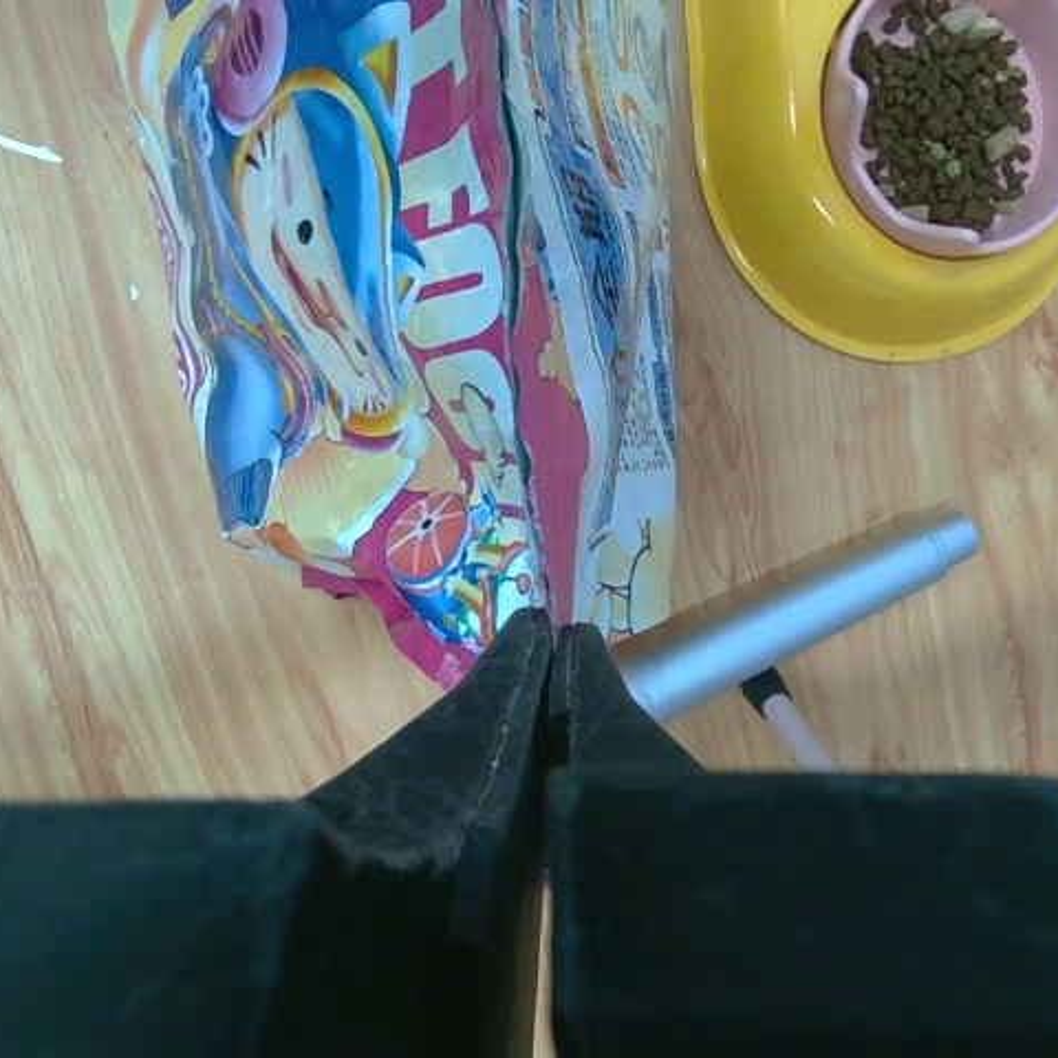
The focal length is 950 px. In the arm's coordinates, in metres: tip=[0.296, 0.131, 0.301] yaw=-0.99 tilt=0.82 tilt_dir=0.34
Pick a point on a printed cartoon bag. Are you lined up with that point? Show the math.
Printed cartoon bag: at (404, 148)
Where the gripper would land, going straight down: (530, 613)
Offset right in the picture ~ -0.020 m
Offset up in the picture ~ 0.085 m
Picture right, in the arm's axes = (cos(yaw), sin(yaw)) = (cos(-0.99), sin(-0.99)) = (0.549, -0.836)
Picture up, in the arm's axes = (-sin(yaw), cos(yaw)) = (0.836, 0.549)
Move = offset right * picture right + offset up * picture up = -0.020 * (0.549, -0.836) + 0.085 * (0.836, 0.549) = (0.060, 0.063) m
New position = tip + move = (0.296, 0.131) + (0.060, 0.063) = (0.356, 0.194) m
Distance to move = sqrt(0.060**2 + 0.063**2) = 0.087 m
Lined up (within 0.02 m)? 0.087 >= 0.02, so no
